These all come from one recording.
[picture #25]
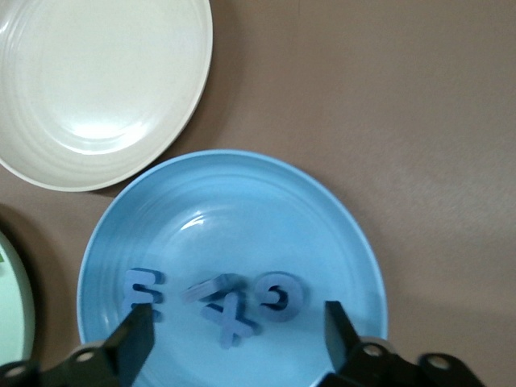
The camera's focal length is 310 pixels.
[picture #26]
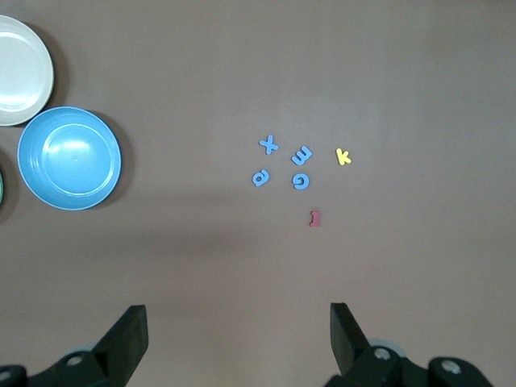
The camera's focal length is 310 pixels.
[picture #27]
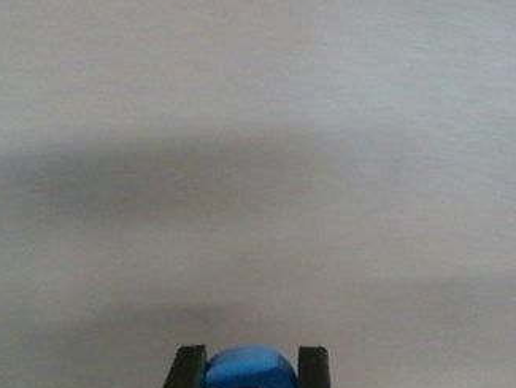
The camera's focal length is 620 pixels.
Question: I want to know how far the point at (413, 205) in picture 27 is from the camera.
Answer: Looks like 221 mm.

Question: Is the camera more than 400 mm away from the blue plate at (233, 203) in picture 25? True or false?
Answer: False.

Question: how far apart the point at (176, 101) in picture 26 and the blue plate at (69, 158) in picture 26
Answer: Estimated: 240 mm.

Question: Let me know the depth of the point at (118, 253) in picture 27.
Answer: Somewhere near 231 mm.

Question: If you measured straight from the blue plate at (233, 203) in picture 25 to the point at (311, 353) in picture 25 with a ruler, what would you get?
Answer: About 111 mm.

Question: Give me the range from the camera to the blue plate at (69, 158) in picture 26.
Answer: The blue plate at (69, 158) in picture 26 sits about 614 mm away.

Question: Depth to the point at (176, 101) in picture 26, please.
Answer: Maybe 608 mm.

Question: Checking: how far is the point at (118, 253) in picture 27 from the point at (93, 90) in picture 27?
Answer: 61 mm or so.

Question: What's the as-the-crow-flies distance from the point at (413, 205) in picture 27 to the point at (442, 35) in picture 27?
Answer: I get 62 mm.

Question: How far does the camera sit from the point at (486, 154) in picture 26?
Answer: Its depth is about 623 mm.

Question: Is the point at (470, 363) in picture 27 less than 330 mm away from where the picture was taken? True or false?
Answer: True.

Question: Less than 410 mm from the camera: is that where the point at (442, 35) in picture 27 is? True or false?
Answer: True.

